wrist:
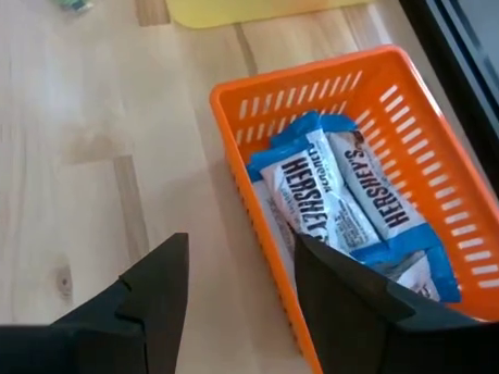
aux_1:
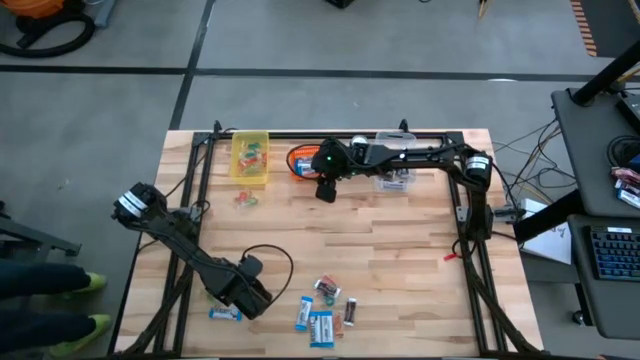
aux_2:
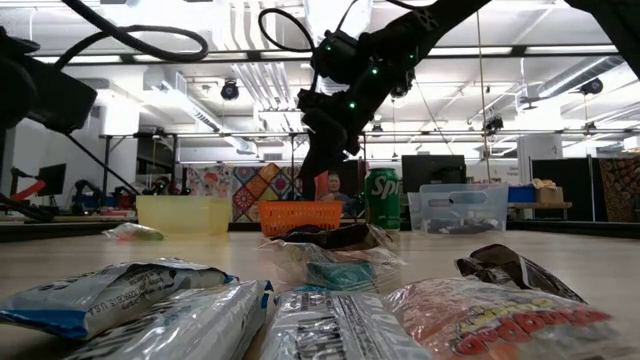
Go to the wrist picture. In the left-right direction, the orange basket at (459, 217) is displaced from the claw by 0.113 metres right.
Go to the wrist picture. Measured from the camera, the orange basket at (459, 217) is 0.181 metres away.
